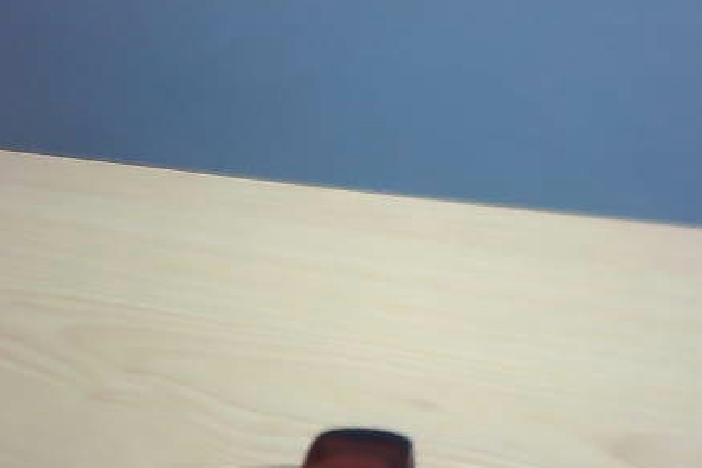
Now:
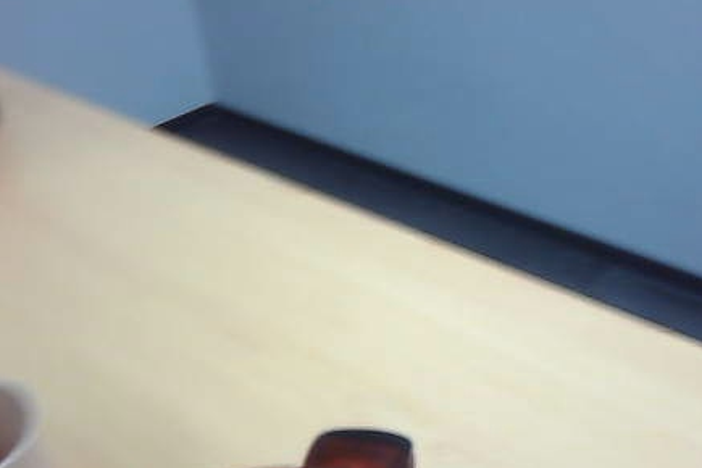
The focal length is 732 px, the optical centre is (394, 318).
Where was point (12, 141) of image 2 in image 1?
out of view
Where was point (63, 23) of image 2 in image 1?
out of view
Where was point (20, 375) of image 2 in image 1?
out of view
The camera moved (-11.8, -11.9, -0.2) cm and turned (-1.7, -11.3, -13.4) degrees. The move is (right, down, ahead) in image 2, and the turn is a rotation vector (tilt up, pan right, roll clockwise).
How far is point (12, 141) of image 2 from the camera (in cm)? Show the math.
Match in image 1: out of view, so can't triangulate
Estimated depth ≈ 78.8 cm
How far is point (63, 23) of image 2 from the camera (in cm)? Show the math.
Match in image 1: out of view, so can't triangulate
Estimated depth ≈ 204.8 cm
